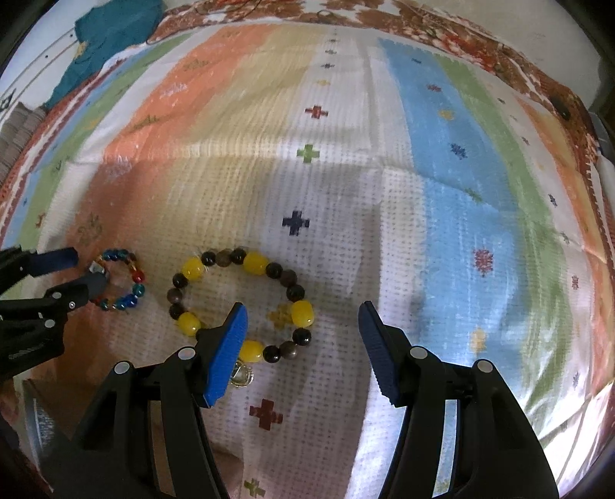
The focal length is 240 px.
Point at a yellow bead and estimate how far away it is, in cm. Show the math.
Position in the image: (302, 312)
Edges: (302, 300), (302, 327)
Apparent size = 327 − 300 = 27 px
True size ≈ 1.4 cm
Distance from the camera = focal length × true size ÷ apparent size = 240 × 1.4 ÷ 27 = 12.4 cm
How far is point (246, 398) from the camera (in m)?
0.110
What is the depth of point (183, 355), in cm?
7.1
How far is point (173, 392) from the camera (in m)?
0.054
